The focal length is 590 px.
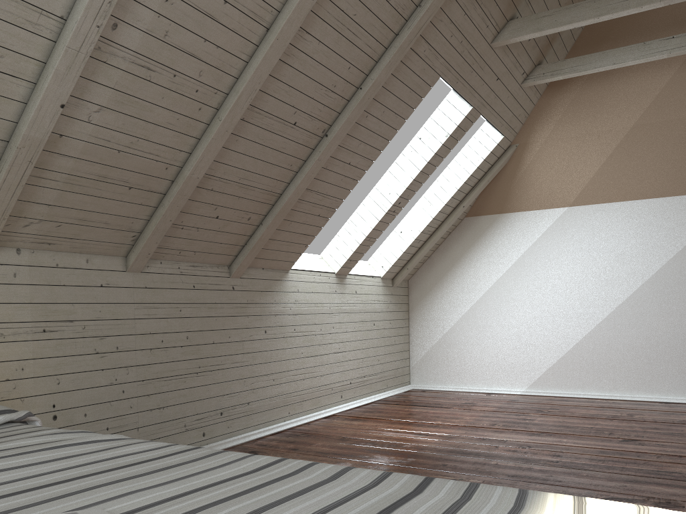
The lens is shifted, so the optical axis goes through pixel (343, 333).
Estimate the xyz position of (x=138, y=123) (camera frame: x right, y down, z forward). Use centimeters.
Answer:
(-64, -66, 184)

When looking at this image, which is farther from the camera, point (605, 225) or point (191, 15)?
point (605, 225)

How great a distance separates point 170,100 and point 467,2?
4.50 ft

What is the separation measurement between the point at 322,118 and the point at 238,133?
42 centimetres

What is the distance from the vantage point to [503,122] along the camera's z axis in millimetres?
3542

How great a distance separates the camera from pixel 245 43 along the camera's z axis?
1.87 metres

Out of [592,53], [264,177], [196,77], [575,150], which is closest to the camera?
[196,77]

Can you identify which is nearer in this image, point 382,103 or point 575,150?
point 382,103

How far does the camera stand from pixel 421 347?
4576 millimetres

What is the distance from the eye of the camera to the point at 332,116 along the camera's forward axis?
2440 millimetres

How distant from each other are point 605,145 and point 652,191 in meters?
0.43

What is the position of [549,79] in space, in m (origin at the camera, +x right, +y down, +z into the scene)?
(1.14, -1.40, 3.25)

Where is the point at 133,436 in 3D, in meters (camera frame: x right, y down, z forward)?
(-0.82, 0.40, 2.30)

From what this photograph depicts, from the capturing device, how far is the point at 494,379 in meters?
4.30

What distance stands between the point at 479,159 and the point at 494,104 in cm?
52

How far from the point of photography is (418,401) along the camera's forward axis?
13.0ft

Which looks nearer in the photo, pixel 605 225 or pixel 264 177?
pixel 264 177

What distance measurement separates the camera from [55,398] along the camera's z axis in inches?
79.4

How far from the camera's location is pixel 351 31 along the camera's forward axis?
2135 mm

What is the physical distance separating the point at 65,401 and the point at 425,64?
2.01 metres

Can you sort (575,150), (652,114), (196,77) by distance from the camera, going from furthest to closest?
1. (575,150)
2. (652,114)
3. (196,77)

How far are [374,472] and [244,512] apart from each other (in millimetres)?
180

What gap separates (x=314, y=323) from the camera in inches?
135
